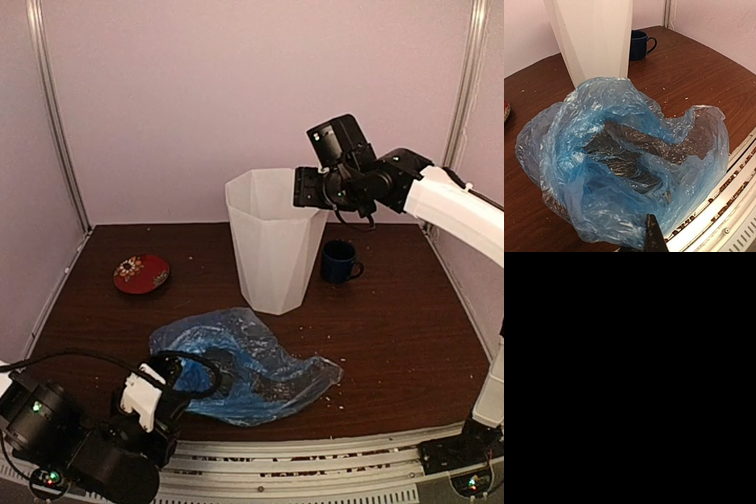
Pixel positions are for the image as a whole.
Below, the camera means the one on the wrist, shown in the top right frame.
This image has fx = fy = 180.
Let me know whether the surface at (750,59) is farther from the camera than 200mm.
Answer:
Yes.
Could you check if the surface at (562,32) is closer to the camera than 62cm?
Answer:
Yes.
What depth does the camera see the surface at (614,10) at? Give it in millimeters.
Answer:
It's roughly 294mm from the lens.
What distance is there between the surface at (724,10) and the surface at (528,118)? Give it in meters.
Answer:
0.831m
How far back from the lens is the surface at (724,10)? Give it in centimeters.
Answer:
It's about 56.8cm away.
